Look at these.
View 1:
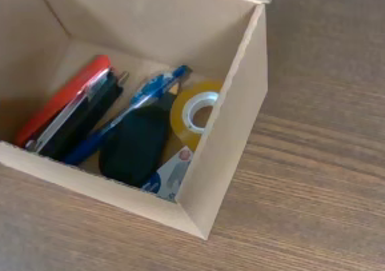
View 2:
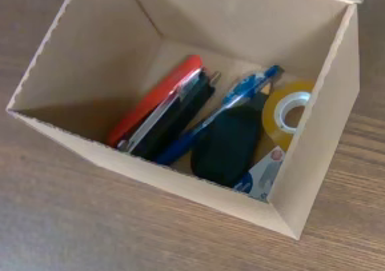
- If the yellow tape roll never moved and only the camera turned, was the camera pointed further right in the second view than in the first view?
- No
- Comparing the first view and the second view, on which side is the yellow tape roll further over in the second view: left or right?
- Right
